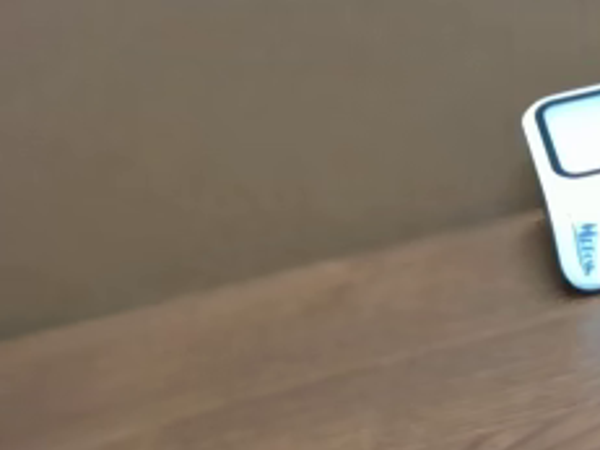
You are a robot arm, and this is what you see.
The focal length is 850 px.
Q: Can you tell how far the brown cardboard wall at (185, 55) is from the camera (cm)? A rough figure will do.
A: 62
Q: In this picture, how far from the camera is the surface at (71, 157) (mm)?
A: 667
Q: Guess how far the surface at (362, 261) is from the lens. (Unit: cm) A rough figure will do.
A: 62
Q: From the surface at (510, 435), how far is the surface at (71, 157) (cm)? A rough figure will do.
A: 41
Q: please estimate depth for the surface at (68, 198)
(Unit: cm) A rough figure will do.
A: 68
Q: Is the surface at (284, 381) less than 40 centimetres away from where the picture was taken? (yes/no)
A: No
